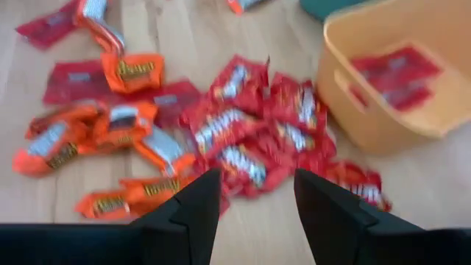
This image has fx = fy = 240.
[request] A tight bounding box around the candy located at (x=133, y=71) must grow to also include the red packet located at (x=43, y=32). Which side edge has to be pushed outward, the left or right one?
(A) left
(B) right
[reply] (A)
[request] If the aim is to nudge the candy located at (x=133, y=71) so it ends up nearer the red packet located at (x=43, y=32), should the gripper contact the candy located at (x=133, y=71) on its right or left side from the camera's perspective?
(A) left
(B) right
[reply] (B)
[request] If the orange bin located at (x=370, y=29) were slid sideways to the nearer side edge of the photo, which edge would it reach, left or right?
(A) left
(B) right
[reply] (B)
